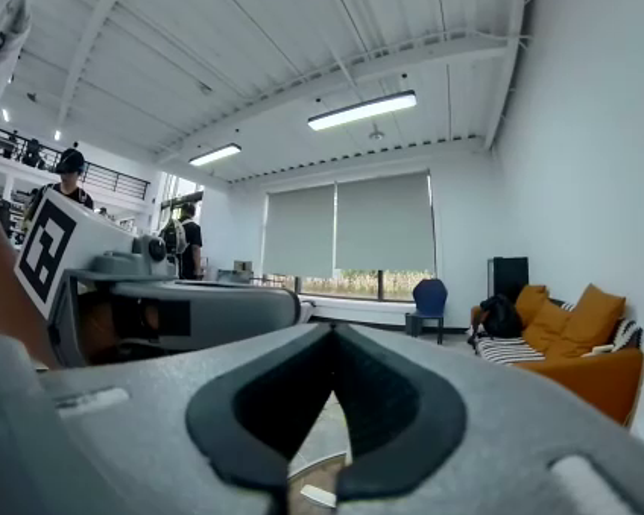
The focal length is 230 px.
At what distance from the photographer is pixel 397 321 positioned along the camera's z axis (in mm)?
3645

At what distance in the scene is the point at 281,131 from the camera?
3063 millimetres

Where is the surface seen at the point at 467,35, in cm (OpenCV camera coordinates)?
(129.8, -190.2, 119.3)

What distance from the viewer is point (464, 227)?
3.15 meters

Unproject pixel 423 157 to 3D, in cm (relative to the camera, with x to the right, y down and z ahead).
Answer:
(169.4, -162.5, 333.9)

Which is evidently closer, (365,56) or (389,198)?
(365,56)

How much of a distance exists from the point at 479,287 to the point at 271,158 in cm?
419.6

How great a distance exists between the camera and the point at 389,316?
12.166 feet

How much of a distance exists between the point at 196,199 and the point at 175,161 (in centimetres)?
151.0

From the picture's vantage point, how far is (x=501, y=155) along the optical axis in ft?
8.36

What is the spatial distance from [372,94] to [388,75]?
53.0cm

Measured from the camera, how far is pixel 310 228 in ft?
14.70

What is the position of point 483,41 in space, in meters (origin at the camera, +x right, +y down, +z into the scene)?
(1.413, -1.792, 1.138)

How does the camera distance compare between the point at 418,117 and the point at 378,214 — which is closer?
the point at 418,117

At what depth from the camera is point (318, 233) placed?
4404 mm

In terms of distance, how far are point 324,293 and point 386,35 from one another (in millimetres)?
4116

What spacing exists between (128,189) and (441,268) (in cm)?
787.1

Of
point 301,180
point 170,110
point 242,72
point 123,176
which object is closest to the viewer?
point 242,72

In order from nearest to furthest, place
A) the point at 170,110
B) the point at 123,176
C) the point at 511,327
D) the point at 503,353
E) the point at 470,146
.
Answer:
1. the point at 503,353
2. the point at 511,327
3. the point at 170,110
4. the point at 470,146
5. the point at 123,176

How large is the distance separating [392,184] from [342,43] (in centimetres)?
258.6

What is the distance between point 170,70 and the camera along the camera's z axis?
1700 millimetres

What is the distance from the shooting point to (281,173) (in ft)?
15.13

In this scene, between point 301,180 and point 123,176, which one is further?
point 123,176
